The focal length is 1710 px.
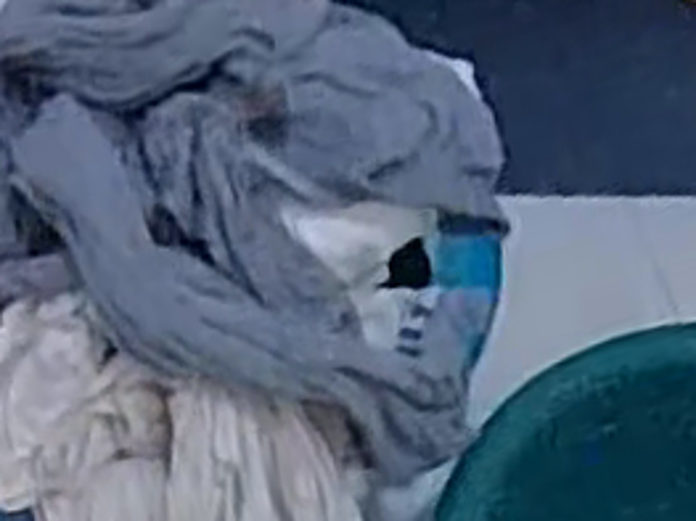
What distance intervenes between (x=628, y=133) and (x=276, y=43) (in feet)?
1.376

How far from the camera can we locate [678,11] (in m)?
1.033

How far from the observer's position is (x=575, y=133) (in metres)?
1.069

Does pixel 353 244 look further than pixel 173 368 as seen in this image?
Yes

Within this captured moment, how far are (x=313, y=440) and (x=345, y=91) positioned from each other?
0.485 feet

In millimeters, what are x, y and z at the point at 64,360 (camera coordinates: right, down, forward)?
(-110, 39, 658)

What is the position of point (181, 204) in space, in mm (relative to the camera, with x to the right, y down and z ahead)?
(-66, -22, 677)

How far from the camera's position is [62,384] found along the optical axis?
2.162 ft

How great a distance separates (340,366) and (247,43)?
13.3 cm

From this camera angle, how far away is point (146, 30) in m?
0.665

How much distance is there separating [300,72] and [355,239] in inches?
3.01

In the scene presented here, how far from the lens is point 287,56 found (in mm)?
709

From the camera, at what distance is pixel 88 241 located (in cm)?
67.0

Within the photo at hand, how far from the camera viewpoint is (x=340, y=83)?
730mm

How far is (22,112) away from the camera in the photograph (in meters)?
0.658

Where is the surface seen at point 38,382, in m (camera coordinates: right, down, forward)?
(-0.121, 0.047, 0.658)

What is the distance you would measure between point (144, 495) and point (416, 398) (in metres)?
0.123

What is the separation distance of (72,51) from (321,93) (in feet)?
0.365

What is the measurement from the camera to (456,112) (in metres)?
0.781
